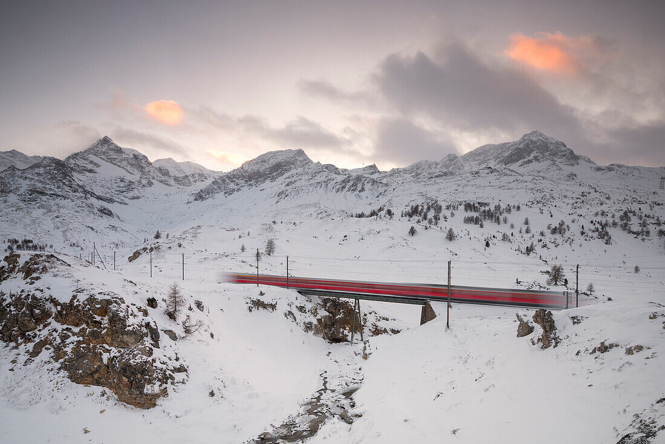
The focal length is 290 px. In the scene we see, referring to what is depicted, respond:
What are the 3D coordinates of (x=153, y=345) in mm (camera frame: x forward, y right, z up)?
(15852, -9674, -6662)

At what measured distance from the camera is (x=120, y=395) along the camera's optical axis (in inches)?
530

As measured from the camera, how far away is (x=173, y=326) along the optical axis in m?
18.3

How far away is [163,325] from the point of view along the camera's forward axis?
699 inches

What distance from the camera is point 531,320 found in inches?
634

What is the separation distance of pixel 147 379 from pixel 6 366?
624cm

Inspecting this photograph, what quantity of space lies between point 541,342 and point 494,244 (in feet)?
211

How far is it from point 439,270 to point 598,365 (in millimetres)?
43622

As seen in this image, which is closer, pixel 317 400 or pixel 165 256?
pixel 317 400

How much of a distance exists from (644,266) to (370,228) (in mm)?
60273

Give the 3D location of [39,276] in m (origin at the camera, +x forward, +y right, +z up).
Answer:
(16.62, -16.64, -3.11)

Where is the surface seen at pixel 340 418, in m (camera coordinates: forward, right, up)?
(14.47, 0.37, -9.73)

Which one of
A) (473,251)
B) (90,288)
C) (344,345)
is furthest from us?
(473,251)

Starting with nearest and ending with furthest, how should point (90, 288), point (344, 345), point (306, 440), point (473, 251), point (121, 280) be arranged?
point (306, 440) < point (90, 288) < point (121, 280) < point (344, 345) < point (473, 251)

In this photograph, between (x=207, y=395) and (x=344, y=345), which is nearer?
(x=207, y=395)

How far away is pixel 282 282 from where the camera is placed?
1393 inches

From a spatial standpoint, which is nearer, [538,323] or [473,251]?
[538,323]

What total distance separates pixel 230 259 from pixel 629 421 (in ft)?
172

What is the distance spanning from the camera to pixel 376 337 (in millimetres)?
27000

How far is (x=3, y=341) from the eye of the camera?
1460 cm

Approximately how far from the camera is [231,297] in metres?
27.0

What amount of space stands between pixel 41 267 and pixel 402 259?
52.7 meters

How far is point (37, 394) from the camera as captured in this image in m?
12.6
